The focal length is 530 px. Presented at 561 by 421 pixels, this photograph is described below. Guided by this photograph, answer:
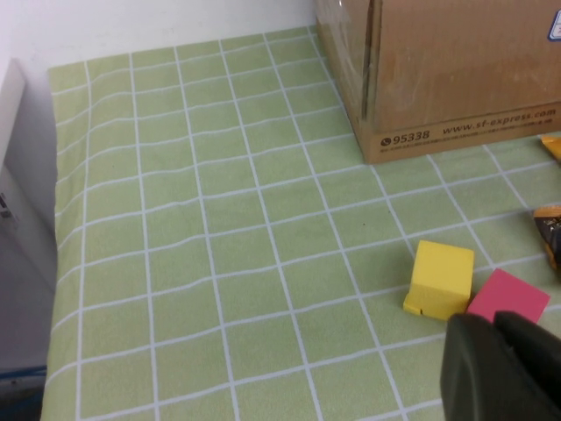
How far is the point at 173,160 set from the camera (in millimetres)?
491

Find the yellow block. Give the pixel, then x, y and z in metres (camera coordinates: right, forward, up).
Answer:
[440, 279], at (0.106, 0.347, -0.040)

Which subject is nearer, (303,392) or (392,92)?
(303,392)

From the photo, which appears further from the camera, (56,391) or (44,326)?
(44,326)

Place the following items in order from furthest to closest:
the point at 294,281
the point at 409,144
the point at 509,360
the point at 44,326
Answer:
the point at 44,326, the point at 409,144, the point at 294,281, the point at 509,360

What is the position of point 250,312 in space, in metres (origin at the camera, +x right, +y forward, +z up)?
(-0.020, 0.382, -0.069)

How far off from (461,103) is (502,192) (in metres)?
0.08

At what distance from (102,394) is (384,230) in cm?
23.7

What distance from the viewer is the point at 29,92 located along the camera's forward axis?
624mm

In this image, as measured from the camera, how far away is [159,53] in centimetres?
60.4

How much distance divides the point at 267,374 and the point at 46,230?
0.51 metres

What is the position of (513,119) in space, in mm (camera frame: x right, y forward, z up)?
(197, 447, 82)

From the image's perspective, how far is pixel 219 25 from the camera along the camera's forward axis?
0.60 meters

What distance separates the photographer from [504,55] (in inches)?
15.27

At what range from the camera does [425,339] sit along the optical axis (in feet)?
1.18

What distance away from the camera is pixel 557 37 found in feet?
1.25

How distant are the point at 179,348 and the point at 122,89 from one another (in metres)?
0.32

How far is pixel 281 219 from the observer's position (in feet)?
1.43
